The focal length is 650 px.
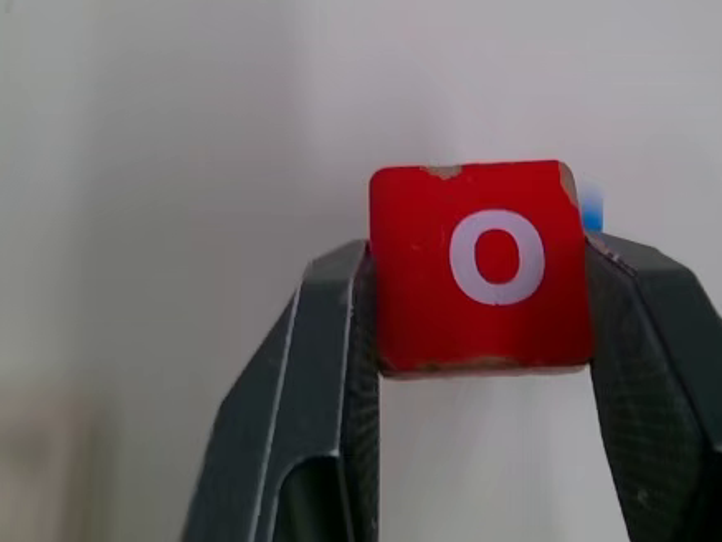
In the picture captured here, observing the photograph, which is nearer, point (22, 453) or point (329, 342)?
point (329, 342)

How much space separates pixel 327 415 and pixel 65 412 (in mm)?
88

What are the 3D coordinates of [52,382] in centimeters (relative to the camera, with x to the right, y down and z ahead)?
(-6.1, 2.2, 13.3)

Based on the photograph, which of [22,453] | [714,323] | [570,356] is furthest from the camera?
[22,453]

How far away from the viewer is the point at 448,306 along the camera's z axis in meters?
0.096

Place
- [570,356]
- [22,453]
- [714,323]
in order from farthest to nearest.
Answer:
[22,453]
[570,356]
[714,323]

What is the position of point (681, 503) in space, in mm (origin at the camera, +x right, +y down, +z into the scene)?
(31, 22, 62)

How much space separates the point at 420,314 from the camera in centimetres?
9.6

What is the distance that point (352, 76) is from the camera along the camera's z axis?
149 mm

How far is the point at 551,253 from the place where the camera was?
0.095m

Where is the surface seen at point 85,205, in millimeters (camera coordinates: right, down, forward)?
(-60, -14, 144)

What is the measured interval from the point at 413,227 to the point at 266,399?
0.041m

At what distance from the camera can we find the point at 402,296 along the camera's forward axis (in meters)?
0.097

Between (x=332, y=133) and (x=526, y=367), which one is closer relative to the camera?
(x=526, y=367)

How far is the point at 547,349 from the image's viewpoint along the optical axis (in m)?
0.093

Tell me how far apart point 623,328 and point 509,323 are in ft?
0.069

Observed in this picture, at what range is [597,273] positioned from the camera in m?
0.088

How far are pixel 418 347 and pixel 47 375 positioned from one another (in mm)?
81

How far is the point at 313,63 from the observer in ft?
0.494

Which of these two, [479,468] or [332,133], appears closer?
[479,468]

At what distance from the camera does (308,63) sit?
15.0 cm

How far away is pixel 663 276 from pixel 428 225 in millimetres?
36
